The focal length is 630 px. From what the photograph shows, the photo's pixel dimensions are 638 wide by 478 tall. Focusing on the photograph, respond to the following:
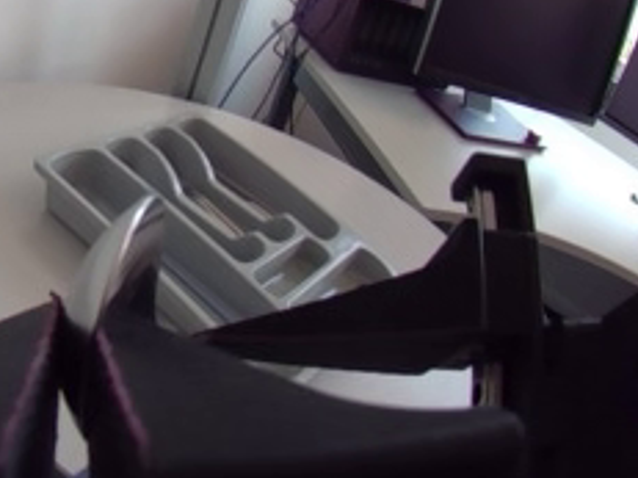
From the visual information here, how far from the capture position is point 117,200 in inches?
26.60

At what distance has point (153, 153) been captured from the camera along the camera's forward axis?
28.30 inches

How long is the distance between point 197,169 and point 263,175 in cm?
8.9

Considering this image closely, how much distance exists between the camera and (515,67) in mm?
1359

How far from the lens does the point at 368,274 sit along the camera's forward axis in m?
0.771

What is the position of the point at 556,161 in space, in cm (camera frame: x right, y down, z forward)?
(63.8, -17.1, 156.2)

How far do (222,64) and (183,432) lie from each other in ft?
3.265

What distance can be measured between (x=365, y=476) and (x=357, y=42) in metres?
1.388

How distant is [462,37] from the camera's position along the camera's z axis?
4.068 ft

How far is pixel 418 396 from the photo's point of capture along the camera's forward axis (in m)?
0.665

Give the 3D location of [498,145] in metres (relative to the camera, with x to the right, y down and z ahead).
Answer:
(0.435, -0.199, 1.435)

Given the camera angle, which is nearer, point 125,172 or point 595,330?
point 595,330

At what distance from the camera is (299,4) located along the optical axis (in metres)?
1.478

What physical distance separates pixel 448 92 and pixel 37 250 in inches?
47.99

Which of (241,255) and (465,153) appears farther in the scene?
(465,153)

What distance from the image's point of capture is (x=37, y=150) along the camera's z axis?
2.352 ft

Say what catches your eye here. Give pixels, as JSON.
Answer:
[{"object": "spoon", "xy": [103, 263]}, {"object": "grey organizer", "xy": [208, 211]}]
